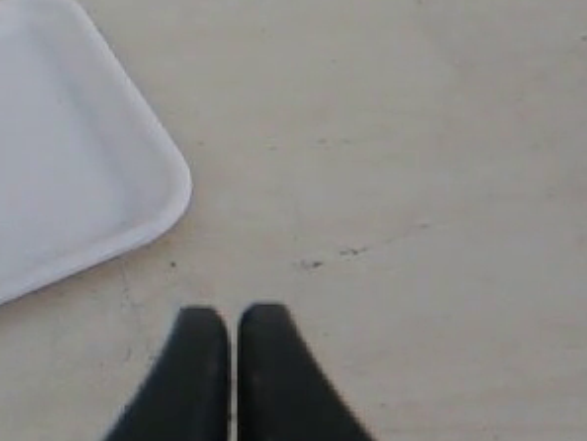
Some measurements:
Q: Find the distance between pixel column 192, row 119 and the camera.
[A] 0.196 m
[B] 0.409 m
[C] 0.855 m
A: B
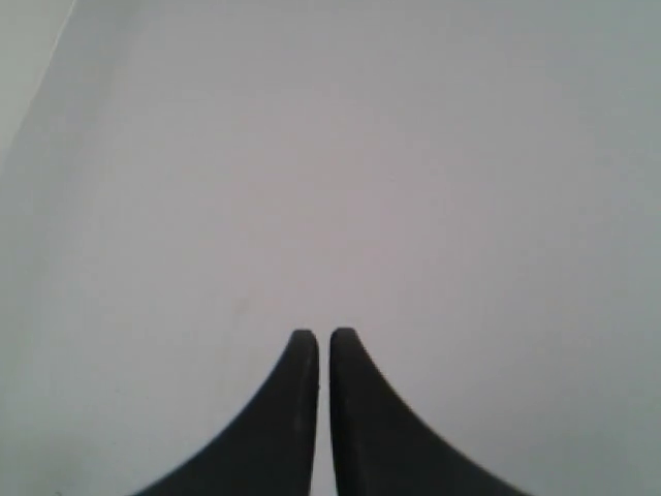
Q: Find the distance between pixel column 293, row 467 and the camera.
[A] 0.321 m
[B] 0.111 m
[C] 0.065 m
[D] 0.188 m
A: C
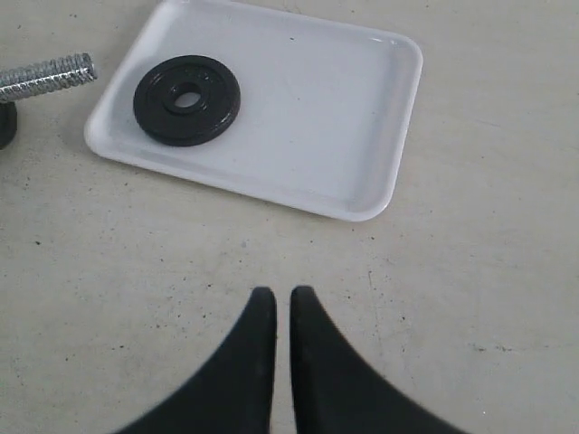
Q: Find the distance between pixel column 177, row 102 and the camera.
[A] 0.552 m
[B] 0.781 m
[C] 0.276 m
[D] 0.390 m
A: D
